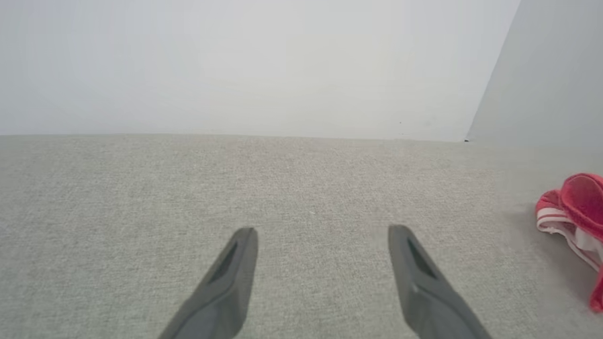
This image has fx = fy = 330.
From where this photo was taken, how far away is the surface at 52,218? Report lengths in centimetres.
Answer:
24.5 cm from the camera.
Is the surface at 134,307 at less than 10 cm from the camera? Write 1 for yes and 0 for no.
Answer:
0
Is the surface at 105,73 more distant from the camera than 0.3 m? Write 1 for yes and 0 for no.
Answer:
1
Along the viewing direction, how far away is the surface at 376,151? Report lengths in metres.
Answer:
0.379 m from the camera.
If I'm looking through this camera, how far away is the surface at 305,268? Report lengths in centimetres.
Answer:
Roughly 21.5 cm from the viewpoint.
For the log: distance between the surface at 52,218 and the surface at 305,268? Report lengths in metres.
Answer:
Around 0.185 m, point to point.
